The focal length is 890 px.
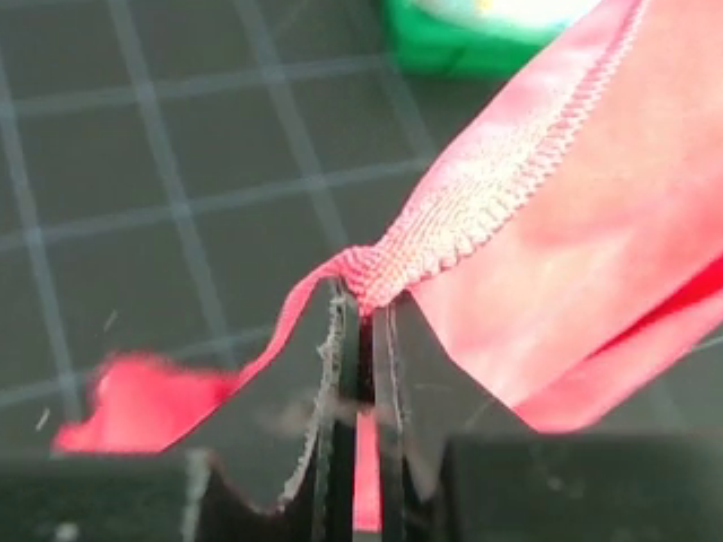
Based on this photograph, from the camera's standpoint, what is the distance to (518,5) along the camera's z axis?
830 mm

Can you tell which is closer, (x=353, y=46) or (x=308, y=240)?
(x=308, y=240)

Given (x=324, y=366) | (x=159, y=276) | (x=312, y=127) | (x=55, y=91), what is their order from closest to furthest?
(x=324, y=366), (x=159, y=276), (x=55, y=91), (x=312, y=127)

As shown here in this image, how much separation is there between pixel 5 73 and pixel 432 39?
0.340 m

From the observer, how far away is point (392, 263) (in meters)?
0.143

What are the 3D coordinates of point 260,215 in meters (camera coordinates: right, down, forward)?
(-0.076, -0.043, 0.679)

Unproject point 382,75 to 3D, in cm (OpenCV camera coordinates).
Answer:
(1.9, -17.3, 77.4)

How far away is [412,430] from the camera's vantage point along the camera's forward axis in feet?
0.281

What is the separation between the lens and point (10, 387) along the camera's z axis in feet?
1.885

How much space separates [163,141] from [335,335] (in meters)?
0.597

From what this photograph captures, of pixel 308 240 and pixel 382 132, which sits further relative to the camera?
pixel 382 132

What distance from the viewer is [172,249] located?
0.647 m

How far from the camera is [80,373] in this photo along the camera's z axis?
591 millimetres

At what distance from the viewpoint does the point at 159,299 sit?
2.062 ft

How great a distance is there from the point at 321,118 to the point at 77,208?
0.697 ft

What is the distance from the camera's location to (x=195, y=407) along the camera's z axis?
23.21 inches

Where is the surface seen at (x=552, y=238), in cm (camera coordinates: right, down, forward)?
(4.3, -0.8, 20.0)

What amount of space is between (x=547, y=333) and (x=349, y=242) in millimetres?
489

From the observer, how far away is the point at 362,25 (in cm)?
79.3

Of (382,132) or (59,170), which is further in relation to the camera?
(382,132)

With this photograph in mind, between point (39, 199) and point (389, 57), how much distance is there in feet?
1.076

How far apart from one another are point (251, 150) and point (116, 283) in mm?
154

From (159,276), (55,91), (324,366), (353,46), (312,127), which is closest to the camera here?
(324,366)
